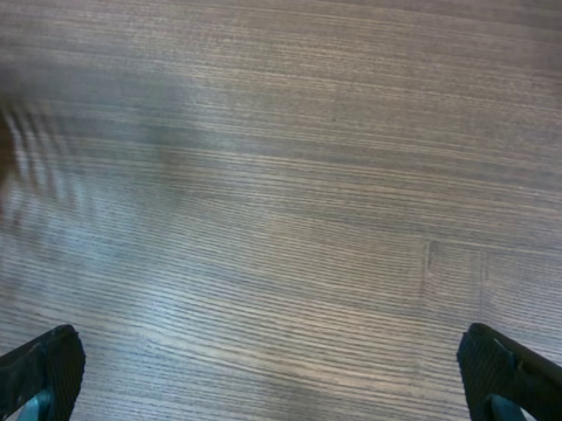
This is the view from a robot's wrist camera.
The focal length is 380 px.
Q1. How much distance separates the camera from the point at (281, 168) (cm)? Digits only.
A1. 26.1

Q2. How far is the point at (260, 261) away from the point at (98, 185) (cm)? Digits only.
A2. 12.2

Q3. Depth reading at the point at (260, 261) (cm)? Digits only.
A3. 24.1

